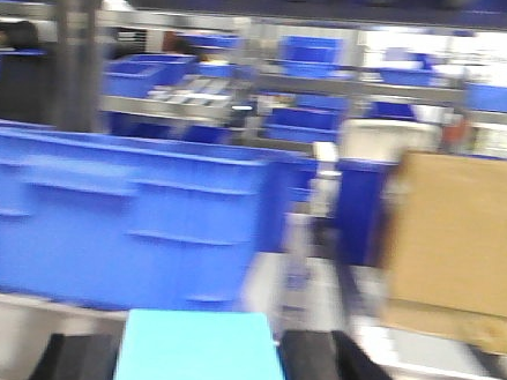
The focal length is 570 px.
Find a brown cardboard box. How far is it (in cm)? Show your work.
Position in the image: (476, 240)
Opposite edges: (471, 341), (488, 160)
Span in the image = sqrt((488 - 471)**2 + (341 - 160)**2) = 182 px
Real span ~ 18.7 cm
Depth = focal length * real span / span in the image = 570 * 18.7 / 182 = 58.6 cm
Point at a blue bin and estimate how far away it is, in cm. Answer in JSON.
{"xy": [358, 214], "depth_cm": 94.2}
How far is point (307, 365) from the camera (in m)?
0.098
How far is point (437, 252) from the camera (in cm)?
56.2
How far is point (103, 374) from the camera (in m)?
0.094
